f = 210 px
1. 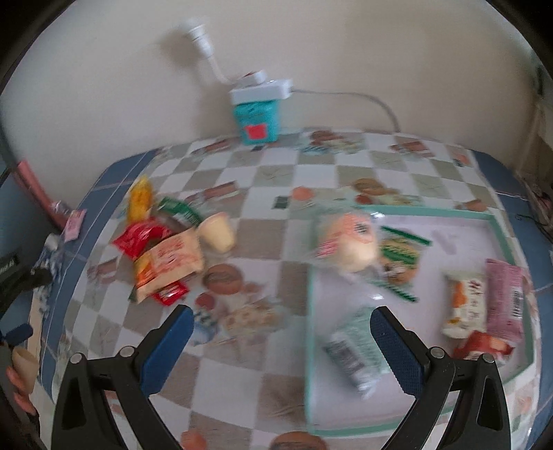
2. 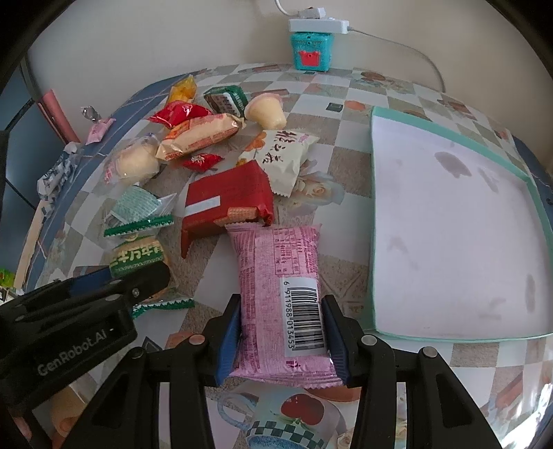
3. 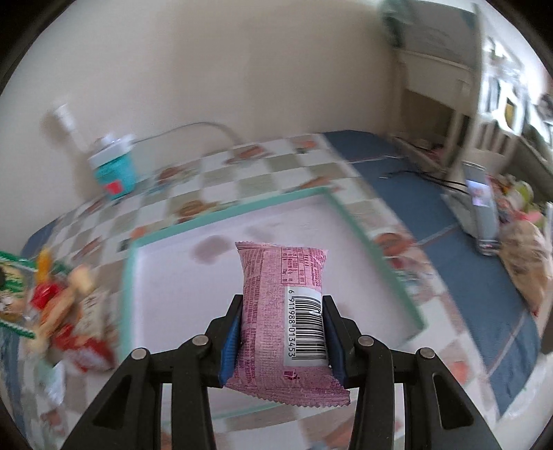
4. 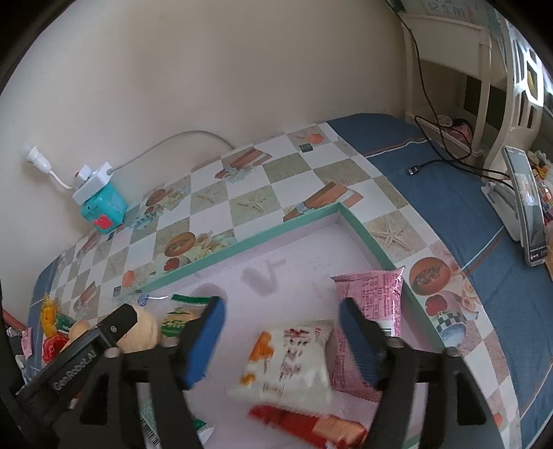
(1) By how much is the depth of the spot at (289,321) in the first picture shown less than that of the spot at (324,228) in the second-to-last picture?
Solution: 3.1 inches
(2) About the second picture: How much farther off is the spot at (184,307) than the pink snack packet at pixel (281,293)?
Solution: about 1.5 inches
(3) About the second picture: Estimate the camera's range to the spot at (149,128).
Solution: about 11.0 inches
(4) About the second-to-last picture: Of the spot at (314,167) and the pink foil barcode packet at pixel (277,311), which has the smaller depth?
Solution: the pink foil barcode packet at pixel (277,311)
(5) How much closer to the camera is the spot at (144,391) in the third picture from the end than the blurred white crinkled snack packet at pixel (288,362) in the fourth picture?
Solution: 3.7 inches
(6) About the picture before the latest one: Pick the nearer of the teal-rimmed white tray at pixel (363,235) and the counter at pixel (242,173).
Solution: the teal-rimmed white tray
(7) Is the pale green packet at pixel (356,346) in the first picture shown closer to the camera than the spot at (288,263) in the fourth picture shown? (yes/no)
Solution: yes
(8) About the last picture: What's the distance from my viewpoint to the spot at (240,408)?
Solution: about 5.6 inches
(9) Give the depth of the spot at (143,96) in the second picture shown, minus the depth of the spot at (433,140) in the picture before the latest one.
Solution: -5.8 inches
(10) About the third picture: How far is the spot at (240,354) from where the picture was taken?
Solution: about 3.4 inches
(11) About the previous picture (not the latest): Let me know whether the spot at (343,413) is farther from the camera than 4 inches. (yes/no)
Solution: yes
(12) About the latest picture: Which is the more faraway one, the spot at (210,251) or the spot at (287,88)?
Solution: the spot at (287,88)
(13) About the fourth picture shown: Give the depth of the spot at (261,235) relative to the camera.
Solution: about 8.5 inches
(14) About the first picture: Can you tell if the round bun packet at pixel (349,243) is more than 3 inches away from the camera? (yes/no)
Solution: yes
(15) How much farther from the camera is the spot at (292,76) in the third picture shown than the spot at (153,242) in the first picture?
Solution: 4.7 inches
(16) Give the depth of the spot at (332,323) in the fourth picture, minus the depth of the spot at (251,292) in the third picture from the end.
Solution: 2.5 inches
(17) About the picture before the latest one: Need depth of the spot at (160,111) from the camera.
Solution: about 13.6 inches
